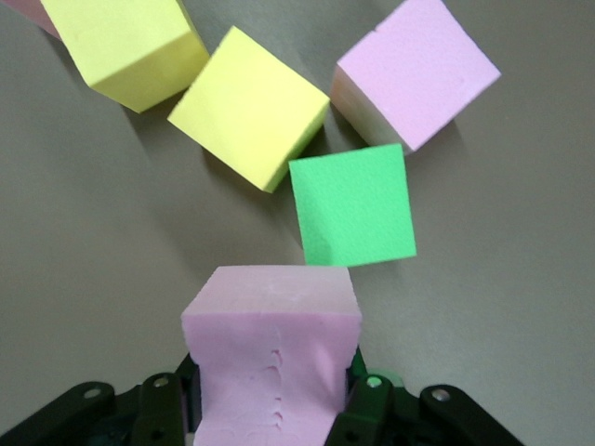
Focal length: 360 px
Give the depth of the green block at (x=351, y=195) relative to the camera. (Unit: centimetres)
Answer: 18.9 centimetres.
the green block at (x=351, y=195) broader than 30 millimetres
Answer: Yes.
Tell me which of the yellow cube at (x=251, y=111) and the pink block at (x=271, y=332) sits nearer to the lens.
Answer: The pink block.
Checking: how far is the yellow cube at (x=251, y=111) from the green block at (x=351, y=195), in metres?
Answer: 0.068 metres.
